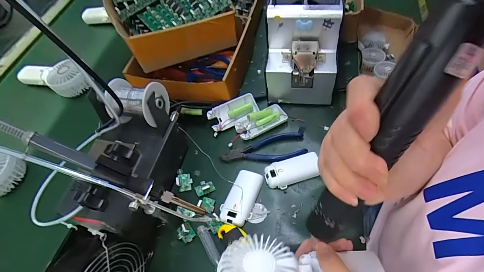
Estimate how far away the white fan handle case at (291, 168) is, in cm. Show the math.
Edge pixels: (265, 180), (317, 164)
Physical size across the line of sight ≈ 9.2 cm
Apparent size = sqrt((317 - 265)^2 + (180 - 164)^2) = 54 px
Focal length ≈ 260 px
Distance from the camera = focal length * physical size / apparent size = 260 * 9.2 / 54 = 44.3 cm
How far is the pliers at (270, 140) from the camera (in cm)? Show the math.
Edge pixels: (219, 159), (303, 134)
Physical size across the line of sight ≈ 15.3 cm
Apparent size = sqrt((303 - 219)^2 + (159 - 134)^2) = 88 px
Distance from the camera = focal length * physical size / apparent size = 260 * 15.3 / 88 = 45.2 cm
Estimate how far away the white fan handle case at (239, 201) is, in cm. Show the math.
Edge pixels: (254, 172), (228, 223)
Physical size across the line of sight ≈ 9.1 cm
Apparent size = sqrt((254 - 228)^2 + (223 - 172)^2) = 57 px
Distance from the camera = focal length * physical size / apparent size = 260 * 9.1 / 57 = 41.5 cm
